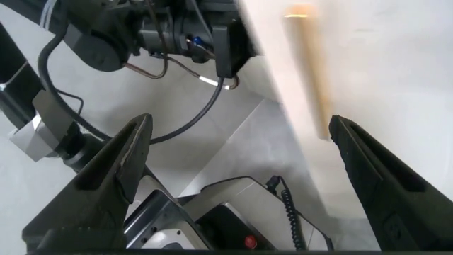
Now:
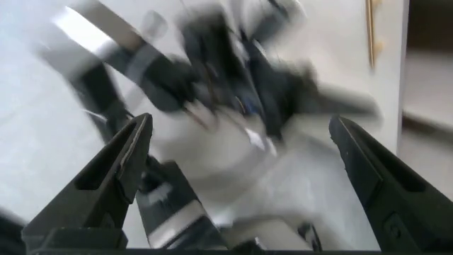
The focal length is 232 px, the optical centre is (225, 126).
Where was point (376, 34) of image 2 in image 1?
out of view
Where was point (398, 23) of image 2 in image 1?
out of view
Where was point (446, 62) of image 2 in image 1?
out of view
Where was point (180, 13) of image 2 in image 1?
out of view
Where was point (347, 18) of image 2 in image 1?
out of view
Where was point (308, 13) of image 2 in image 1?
out of view
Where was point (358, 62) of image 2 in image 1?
out of view
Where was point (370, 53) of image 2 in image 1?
out of view
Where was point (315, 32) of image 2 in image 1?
out of view
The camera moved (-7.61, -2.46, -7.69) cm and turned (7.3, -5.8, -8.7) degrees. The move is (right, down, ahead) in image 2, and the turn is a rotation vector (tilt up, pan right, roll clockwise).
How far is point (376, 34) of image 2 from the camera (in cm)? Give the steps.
In image 1: out of view, so can't triangulate
Depth ≈ 46.4 cm
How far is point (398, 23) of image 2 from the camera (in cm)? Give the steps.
In image 1: out of view, so can't triangulate
Depth ≈ 42.6 cm
